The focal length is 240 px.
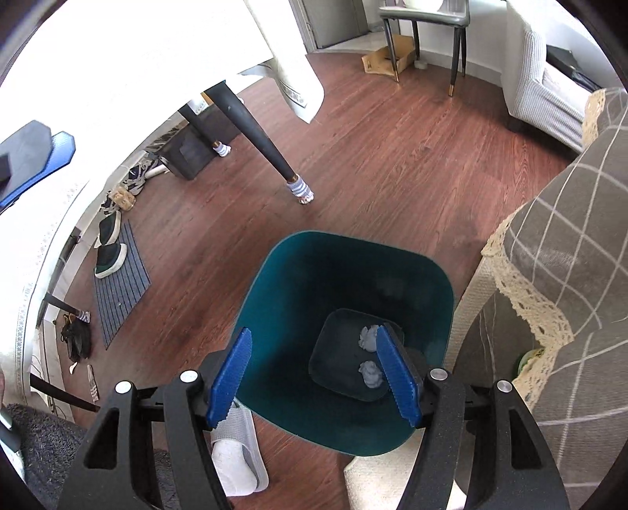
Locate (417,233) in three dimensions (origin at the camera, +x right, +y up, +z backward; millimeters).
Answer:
(262, 77, -561)

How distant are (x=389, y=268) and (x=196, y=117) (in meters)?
0.89

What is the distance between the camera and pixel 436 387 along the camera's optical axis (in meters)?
0.07

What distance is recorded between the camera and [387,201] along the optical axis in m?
0.62

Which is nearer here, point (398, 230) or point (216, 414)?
point (216, 414)

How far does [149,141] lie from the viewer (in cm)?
76.9

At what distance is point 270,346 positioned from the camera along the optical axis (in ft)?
1.14

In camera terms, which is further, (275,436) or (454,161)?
(454,161)

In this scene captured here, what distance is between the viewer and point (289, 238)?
29.1 centimetres

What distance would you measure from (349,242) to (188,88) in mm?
322

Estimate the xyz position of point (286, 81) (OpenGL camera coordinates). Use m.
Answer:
(-0.046, 0.315, -0.324)

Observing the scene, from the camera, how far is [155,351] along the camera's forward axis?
0.61m

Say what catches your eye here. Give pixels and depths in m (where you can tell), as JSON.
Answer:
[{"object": "checked-cloth table", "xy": [569, 255]}, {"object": "wood floor", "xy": [392, 157], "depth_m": 0.691}]

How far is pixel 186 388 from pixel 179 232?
0.87 meters

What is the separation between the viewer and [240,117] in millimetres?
419

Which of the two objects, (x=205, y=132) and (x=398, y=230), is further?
(x=205, y=132)

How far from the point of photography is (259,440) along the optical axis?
0.44m

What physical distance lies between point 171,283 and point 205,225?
231mm
